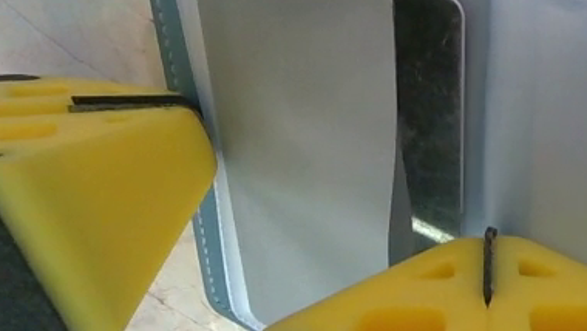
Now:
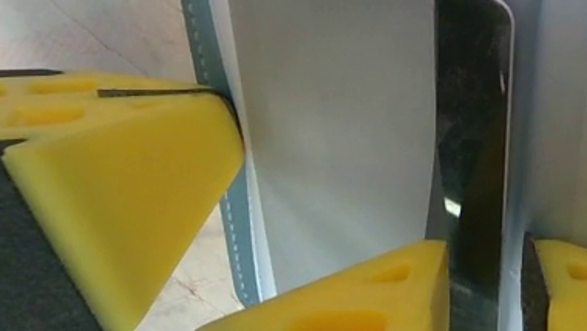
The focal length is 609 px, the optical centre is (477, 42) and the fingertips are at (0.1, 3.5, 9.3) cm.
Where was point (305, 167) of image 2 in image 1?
[276, 173]
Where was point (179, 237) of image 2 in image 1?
[156, 250]
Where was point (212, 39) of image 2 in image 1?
[181, 46]
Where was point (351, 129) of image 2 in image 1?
[317, 124]
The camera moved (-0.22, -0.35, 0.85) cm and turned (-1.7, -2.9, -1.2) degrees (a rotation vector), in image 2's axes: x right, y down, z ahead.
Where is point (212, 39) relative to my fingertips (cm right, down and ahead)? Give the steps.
Match in image 1: (181, 46)
Lens distortion: small
Without the rotation = (181, 46) rotated by (1.7, 2.9, 1.2) degrees = (218, 22)
Disparity in y = 22 - 39 = -17 px
Pixels from centre = 22 - 42 = -20 px
Depth = (focal length * move down - pixels from centre * move ahead) / disparity = (609 * (-0.35) - (-20) * 0.85) / (-17) = (-213.15 - (-17)) / (-17) = -196.15 / (-17) = 11.5 cm
Right of the camera = (x - centre x) * depth / focal length = (212 - 477) * 11.5 / 609 = -5.0 cm
Down from the camera = (y - centre y) * depth / focal length = (39 - 42) * 11.5 / 609 = -0.1 cm
Offset = (right, down, depth) - fingertips = (-5.0, -0.1, 11.5) - (0.1, 3.5, 9.3) = (-5.1, -3.6, 2.2) cm
Would closing now pinch that exact spot? no
